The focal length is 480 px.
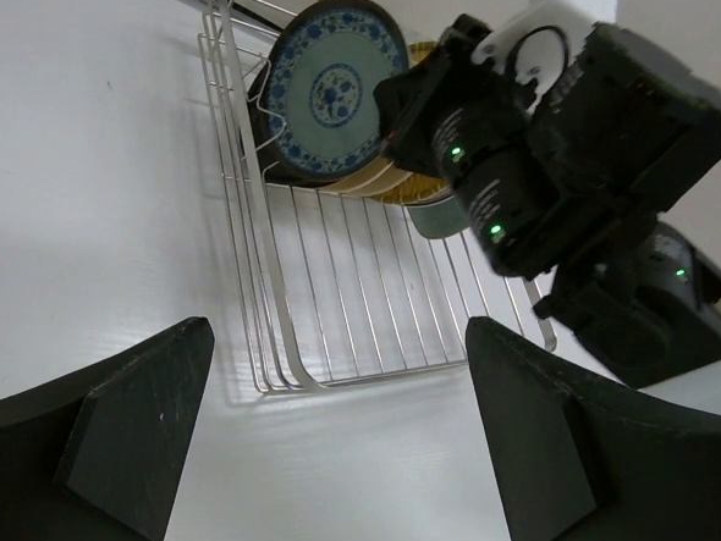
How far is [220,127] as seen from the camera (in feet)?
1.555

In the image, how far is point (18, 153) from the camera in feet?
1.139

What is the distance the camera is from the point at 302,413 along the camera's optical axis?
40.3cm

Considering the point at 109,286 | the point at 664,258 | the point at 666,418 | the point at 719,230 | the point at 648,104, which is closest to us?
the point at 666,418

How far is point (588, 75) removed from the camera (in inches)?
7.75

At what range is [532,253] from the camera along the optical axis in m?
0.246

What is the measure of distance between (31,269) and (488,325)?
323 millimetres

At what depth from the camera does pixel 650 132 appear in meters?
0.194

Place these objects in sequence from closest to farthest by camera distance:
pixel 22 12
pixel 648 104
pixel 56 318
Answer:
pixel 648 104 → pixel 56 318 → pixel 22 12

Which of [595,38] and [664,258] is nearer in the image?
[595,38]

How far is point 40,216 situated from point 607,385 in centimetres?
37.8

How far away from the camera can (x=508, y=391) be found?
0.367ft

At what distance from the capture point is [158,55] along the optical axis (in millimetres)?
465

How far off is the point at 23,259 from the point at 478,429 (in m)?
0.449

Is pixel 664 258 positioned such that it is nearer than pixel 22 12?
Yes

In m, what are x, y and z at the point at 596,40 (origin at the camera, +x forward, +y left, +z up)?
(0.194, -0.096, 0.094)

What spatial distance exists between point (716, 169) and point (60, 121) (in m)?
0.993

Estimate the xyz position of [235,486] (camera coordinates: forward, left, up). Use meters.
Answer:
(0.345, 0.091, -0.158)

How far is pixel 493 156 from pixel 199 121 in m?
0.317

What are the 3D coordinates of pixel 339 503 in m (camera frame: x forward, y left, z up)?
(0.390, 0.018, -0.192)

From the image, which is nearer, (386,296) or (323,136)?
(323,136)

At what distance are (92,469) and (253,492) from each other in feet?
0.985

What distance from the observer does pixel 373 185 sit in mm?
464
